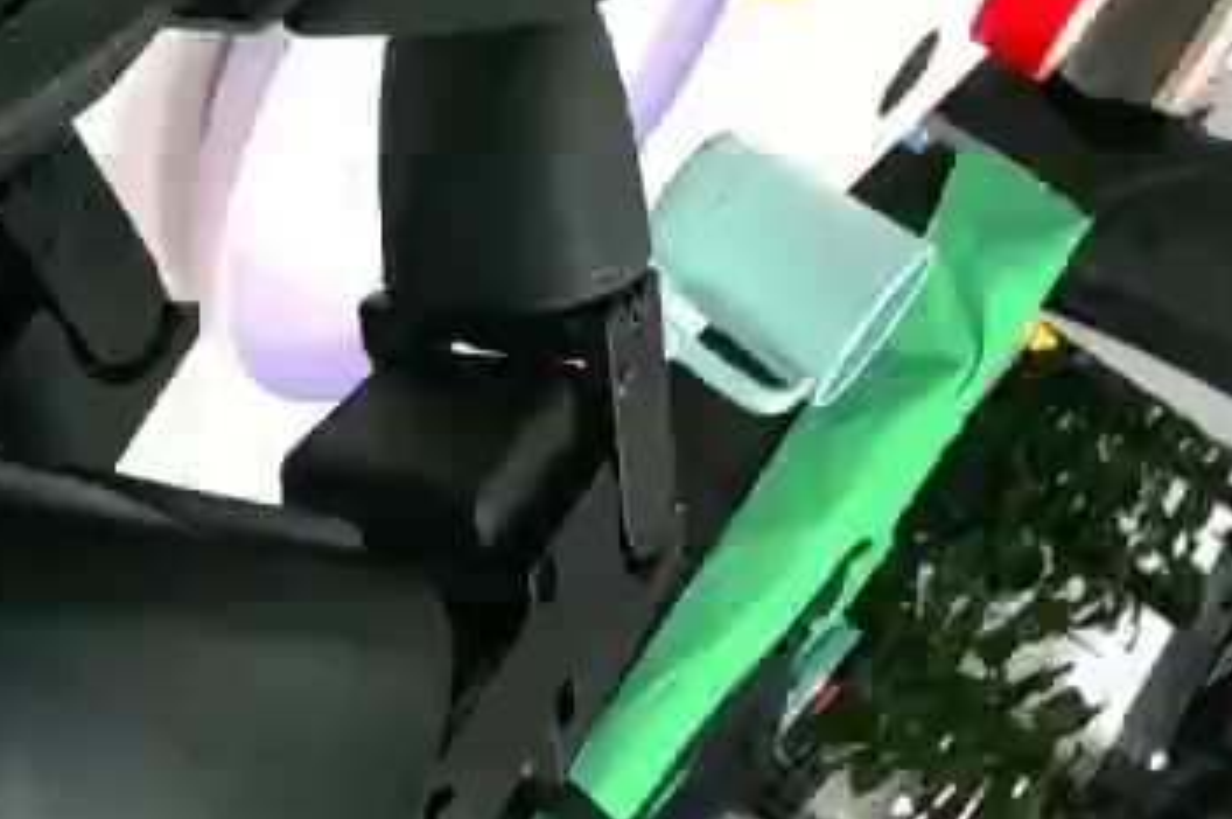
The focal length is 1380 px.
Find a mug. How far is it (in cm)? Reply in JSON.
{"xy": [771, 257], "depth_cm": 53.1}
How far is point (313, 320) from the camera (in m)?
0.336
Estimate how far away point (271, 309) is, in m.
0.319
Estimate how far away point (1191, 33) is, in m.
1.948
